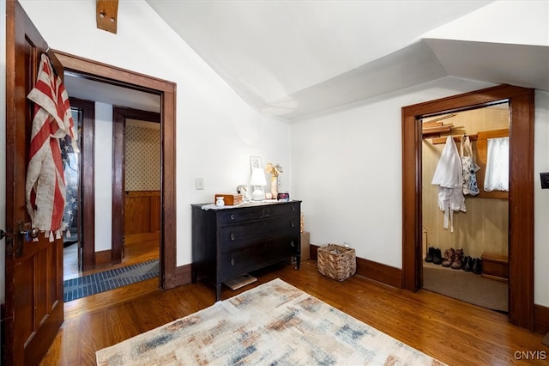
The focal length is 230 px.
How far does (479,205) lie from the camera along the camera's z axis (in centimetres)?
309

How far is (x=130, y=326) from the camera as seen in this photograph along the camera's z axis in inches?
71.5

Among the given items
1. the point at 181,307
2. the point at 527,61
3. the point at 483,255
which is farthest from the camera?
the point at 483,255

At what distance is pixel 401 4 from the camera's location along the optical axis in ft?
4.76

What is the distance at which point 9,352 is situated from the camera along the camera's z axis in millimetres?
1118

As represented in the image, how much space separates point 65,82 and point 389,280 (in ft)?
13.8

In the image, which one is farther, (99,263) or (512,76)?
(99,263)

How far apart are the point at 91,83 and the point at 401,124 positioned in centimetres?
344

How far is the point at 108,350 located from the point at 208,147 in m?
1.99

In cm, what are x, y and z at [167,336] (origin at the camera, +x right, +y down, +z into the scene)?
(-79, 114, 169)

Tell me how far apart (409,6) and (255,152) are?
2.21 m

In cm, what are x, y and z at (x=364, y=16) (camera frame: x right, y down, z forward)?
(64, -117, 161)

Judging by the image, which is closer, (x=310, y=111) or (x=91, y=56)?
(x=91, y=56)

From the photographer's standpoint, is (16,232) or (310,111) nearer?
(16,232)

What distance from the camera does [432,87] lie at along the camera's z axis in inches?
88.3

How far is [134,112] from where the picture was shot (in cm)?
334

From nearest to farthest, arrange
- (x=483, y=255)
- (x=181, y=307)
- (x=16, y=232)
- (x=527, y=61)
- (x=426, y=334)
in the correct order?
(x=16, y=232) < (x=527, y=61) < (x=426, y=334) < (x=181, y=307) < (x=483, y=255)

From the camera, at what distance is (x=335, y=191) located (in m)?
3.07

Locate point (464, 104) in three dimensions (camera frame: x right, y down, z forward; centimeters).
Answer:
(172, -71, 206)

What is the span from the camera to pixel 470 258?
300cm

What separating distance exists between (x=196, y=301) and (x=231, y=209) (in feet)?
3.10

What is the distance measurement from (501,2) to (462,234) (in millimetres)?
2934

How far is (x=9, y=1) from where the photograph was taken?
113 cm
